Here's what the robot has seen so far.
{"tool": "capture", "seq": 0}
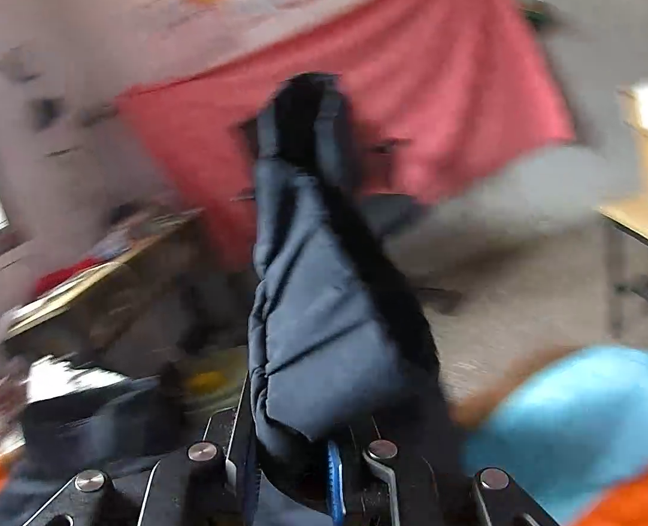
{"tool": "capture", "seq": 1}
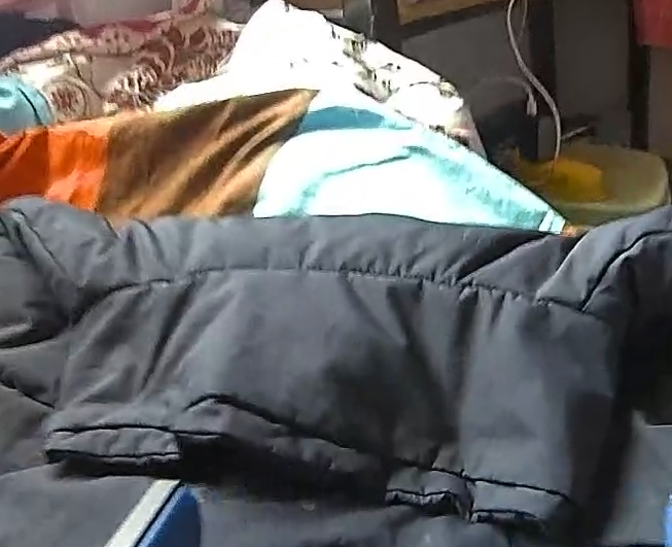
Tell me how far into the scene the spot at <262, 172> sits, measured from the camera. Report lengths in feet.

1.4 feet

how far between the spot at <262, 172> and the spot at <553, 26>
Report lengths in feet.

4.8 feet

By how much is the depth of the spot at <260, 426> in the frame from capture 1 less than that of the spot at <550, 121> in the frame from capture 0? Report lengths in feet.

3.9 feet

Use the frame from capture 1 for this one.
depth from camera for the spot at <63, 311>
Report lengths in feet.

1.1 feet

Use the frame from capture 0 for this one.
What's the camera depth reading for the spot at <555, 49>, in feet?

4.1 feet

